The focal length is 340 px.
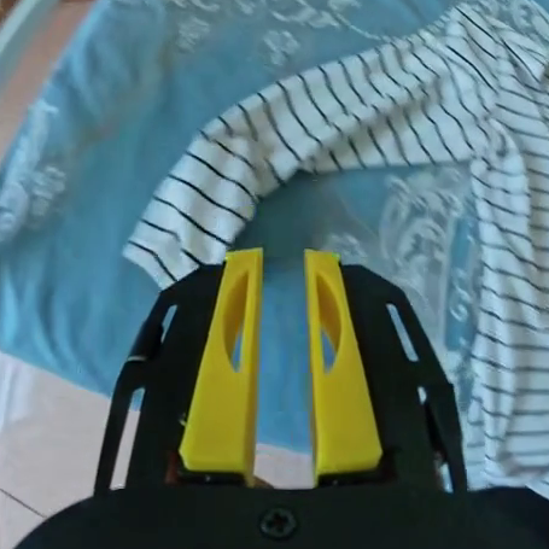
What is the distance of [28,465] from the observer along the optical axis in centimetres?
96.3

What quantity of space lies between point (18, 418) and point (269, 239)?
1.267 metres

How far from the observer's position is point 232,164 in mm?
332

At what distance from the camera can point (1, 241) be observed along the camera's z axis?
0.335 meters

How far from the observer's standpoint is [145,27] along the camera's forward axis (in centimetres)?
37.0

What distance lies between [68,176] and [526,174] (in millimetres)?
556

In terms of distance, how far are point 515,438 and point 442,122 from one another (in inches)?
15.34

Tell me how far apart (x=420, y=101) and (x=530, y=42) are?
0.921ft

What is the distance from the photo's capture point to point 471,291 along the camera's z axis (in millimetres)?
337

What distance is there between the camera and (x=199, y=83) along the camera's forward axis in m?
0.359

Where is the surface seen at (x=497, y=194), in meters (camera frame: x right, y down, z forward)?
(0.260, -0.092, 0.340)

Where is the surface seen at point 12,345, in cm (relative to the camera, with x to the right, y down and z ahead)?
(-31.1, 8.6, 33.0)

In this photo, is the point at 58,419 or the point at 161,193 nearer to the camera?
the point at 161,193

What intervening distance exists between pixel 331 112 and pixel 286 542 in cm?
37.6

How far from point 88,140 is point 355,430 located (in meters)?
0.415

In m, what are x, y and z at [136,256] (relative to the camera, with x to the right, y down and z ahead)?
(-0.137, -0.018, 0.322)

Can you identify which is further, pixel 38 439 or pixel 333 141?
pixel 38 439

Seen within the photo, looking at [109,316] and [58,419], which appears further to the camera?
[58,419]

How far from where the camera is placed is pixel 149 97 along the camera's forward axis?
356 millimetres

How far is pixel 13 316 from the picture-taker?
327mm

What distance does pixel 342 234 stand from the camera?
33.7 centimetres
